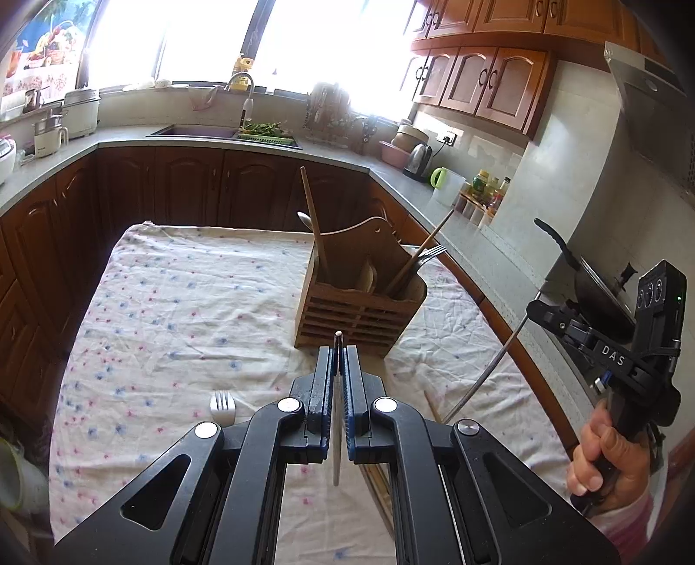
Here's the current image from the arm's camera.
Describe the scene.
A black gripper reaches over a cloth-covered table in a kitchen, with a wooden utensil caddy standing on it. Brown cabinets and a curved counter surround the table, with a sink under bright windows. On the right, a hand holds a second black device near a dark pan.
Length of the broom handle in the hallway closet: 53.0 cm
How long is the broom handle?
53.0 cm
I'm wondering how far pixel (176, 216) is from the slatted wooden utensil caddy at (363, 300). Measure in centimeters. Return JSON.
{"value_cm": 125.3}
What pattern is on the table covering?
Small scattered pink and blue flowers
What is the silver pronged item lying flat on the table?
Fork
